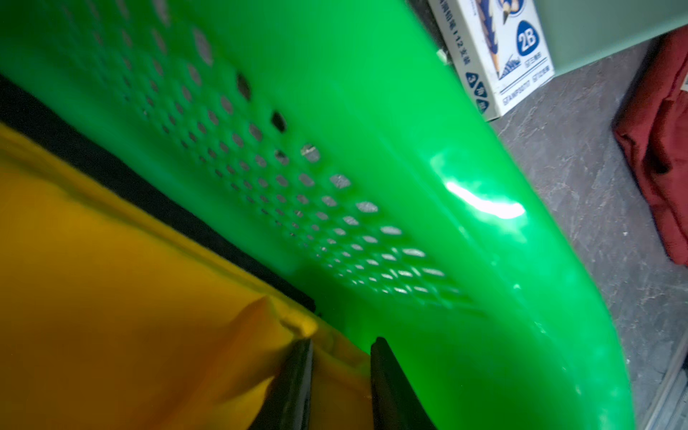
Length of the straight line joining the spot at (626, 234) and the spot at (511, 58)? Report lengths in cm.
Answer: 25
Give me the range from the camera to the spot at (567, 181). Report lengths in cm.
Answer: 21
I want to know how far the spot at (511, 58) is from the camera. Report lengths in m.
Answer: 0.13
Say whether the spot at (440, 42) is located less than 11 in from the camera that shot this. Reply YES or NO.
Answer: YES.
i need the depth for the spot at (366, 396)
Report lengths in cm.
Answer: 8
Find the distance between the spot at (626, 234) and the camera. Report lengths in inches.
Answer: 10
